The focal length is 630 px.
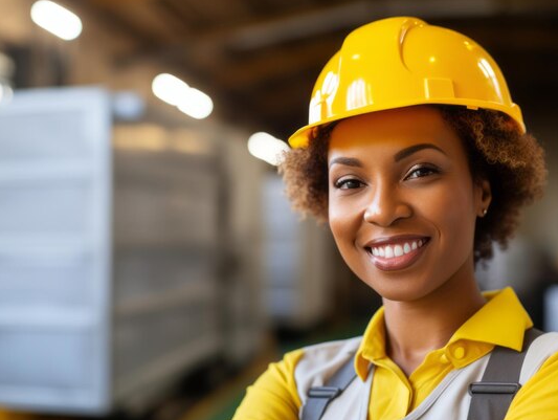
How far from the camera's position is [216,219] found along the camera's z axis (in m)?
7.07

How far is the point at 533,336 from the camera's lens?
1.37 meters

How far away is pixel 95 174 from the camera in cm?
468

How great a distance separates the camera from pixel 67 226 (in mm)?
4811

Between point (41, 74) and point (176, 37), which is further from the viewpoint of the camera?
point (176, 37)

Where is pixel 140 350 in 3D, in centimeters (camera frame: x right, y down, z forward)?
(-115, 117, 522)

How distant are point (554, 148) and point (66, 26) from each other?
505 inches

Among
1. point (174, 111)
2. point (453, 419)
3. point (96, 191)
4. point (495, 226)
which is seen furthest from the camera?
point (174, 111)

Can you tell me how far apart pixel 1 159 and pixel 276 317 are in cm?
632

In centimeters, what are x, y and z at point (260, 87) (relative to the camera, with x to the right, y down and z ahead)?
(-42, -275, 1413)

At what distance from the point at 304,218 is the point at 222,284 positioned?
5526 mm

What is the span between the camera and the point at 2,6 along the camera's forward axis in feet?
26.4

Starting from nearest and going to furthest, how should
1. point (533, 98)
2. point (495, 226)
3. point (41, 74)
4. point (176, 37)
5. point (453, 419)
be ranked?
point (453, 419), point (495, 226), point (41, 74), point (176, 37), point (533, 98)

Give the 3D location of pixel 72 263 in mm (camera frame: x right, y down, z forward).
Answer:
(-1566, 406, 4787)

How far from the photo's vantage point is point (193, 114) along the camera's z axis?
10999 mm

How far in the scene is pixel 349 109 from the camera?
1400 mm

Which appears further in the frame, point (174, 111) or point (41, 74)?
point (41, 74)

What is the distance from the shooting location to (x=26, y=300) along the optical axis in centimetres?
489

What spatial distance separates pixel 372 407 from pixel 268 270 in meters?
9.14

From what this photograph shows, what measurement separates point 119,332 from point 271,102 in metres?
10.5

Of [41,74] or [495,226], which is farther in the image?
[41,74]

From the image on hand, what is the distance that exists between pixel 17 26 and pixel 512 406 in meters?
8.71

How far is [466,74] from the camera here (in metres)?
1.41
